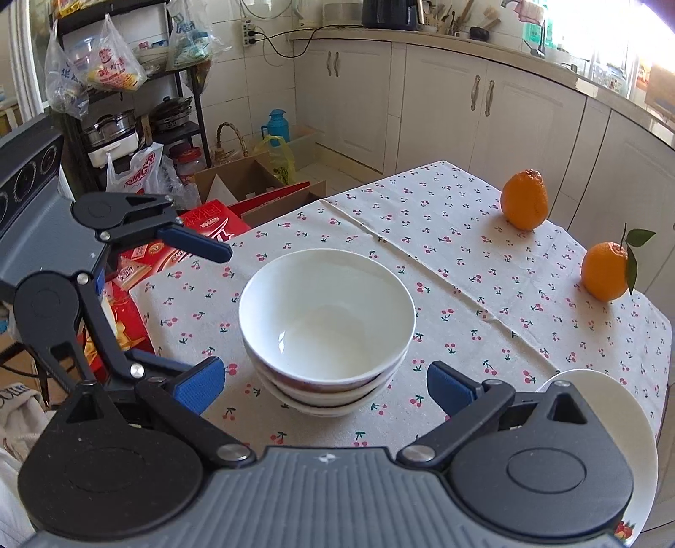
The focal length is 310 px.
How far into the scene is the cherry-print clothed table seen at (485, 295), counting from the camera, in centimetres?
around 32.5 centimetres
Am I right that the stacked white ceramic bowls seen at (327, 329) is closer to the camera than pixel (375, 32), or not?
yes
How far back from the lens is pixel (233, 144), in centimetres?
around 157.6 centimetres
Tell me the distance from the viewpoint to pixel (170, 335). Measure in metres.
around 0.283 metres
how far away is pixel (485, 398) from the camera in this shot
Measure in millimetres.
around 80 millimetres
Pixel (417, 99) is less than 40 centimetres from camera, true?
no
